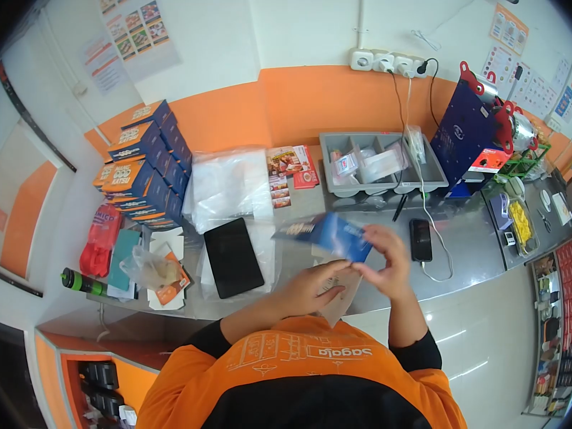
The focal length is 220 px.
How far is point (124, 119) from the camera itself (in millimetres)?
625

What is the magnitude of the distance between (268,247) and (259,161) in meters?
0.343

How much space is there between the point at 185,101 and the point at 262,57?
0.324 meters

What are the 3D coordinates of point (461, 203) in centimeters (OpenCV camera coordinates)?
(79.0, -5.5, 75.4)

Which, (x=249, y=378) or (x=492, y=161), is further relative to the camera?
(x=492, y=161)

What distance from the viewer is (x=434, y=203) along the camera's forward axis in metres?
0.795

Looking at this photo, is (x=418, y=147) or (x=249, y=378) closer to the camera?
(x=249, y=378)

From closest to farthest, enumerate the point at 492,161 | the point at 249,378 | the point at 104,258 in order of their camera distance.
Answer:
the point at 249,378 → the point at 492,161 → the point at 104,258

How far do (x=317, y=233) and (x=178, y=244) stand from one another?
632 mm

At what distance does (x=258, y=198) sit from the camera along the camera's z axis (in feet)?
2.609

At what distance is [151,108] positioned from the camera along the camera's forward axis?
58.7 centimetres

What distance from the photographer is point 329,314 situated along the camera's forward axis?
1.272 ft

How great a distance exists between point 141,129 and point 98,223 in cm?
59.5

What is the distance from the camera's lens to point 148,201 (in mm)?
619

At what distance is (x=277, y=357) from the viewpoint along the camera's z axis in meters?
0.256

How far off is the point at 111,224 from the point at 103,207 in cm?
12.7

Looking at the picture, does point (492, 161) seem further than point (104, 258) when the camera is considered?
No

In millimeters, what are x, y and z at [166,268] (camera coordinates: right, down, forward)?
(-431, 192, 692)

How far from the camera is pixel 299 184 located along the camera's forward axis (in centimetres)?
84.2

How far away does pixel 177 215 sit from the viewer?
80.8cm

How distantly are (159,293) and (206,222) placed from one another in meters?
0.332

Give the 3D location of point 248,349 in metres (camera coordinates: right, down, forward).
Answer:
(-0.056, 0.197, 0.273)

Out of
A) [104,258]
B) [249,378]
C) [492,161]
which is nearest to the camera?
[249,378]
